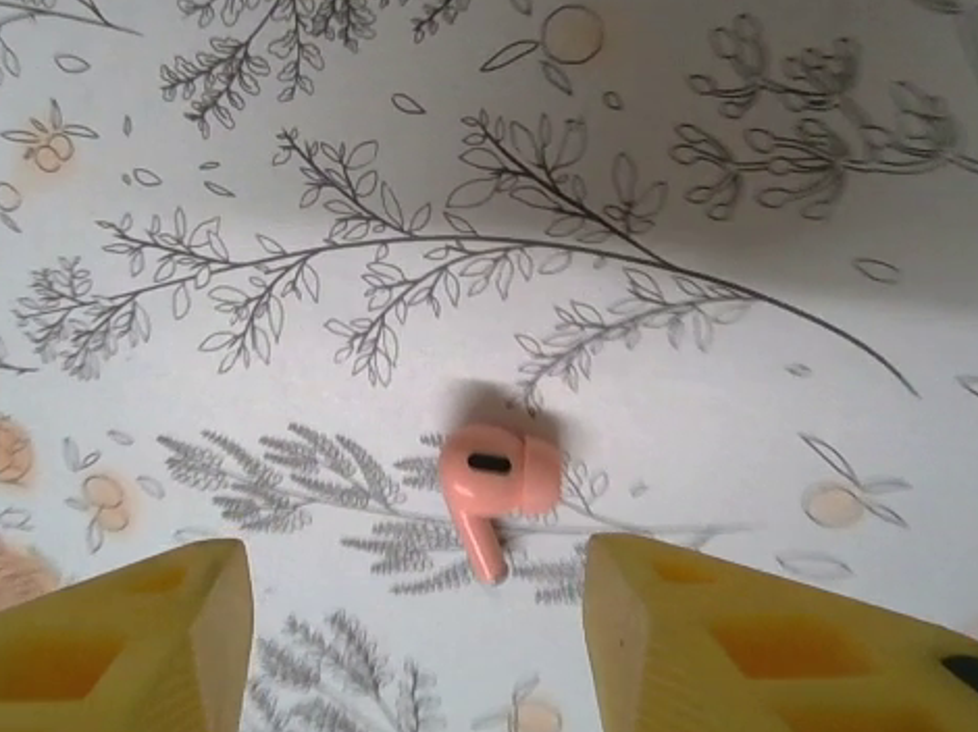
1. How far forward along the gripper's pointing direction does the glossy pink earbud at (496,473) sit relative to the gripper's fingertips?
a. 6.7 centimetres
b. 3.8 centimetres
b
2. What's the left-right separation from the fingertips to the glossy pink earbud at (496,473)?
Right: 1.4 centimetres
